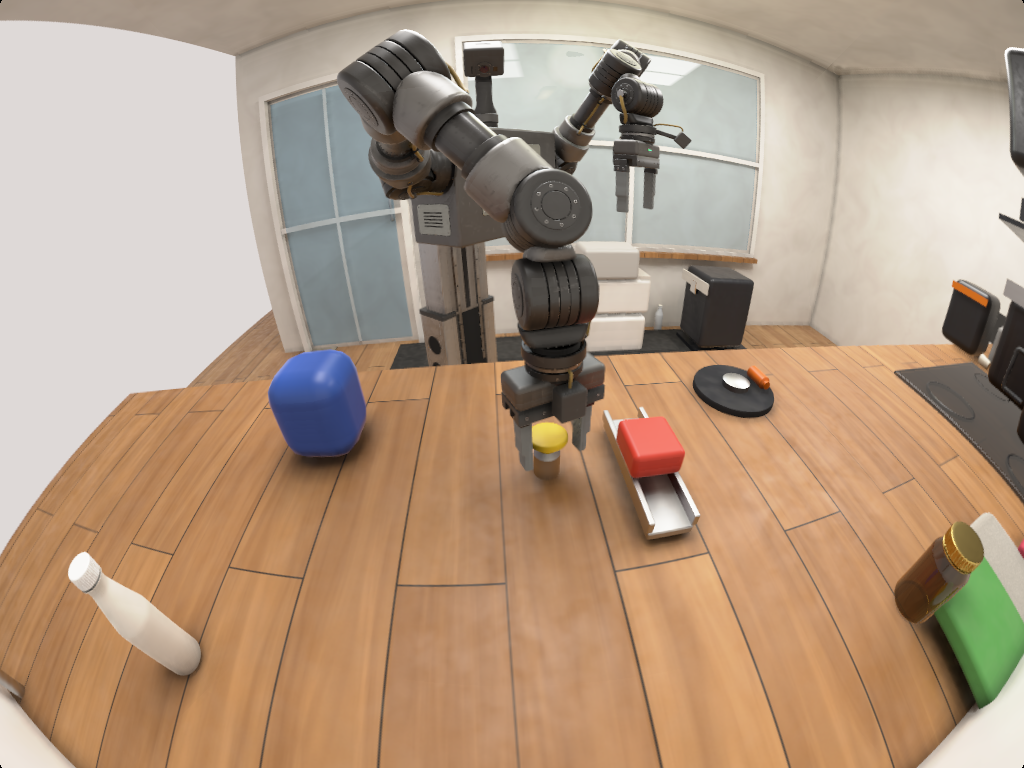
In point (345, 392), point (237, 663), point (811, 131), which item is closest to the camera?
point (237, 663)

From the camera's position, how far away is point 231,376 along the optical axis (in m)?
2.74

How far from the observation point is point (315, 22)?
5.247ft

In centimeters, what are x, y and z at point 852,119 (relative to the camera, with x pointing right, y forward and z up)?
(309.0, 189.1, 240.0)

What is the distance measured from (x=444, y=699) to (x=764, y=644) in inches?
12.61

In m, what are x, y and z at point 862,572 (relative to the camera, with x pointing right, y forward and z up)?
(0.445, 0.300, -0.239)

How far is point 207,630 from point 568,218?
59.5cm

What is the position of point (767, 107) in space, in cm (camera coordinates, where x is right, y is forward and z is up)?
(212.1, 210.3, 229.5)

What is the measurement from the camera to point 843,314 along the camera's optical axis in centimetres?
268.4

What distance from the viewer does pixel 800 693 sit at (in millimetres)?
211

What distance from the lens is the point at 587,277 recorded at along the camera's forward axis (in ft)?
1.12

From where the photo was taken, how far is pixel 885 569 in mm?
290

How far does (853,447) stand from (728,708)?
52.3cm

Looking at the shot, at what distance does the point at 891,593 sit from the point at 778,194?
3495mm

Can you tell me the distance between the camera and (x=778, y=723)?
0.19m

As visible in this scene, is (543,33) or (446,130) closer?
(446,130)

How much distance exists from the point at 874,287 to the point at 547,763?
154.43 inches

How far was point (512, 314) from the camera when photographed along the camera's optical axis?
3.04 meters

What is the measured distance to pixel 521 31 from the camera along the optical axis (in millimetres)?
1870

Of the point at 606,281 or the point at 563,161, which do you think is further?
the point at 606,281

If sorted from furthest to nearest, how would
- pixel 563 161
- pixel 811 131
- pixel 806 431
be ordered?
pixel 811 131 → pixel 563 161 → pixel 806 431

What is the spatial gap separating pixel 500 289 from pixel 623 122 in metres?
2.40

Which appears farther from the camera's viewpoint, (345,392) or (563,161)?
(563,161)
